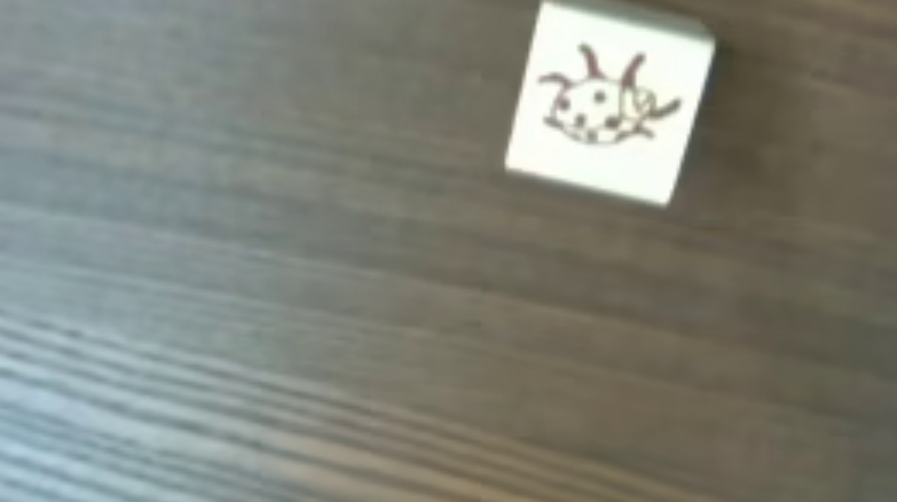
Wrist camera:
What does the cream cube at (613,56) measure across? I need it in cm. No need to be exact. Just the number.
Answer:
3
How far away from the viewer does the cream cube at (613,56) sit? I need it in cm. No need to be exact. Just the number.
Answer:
19
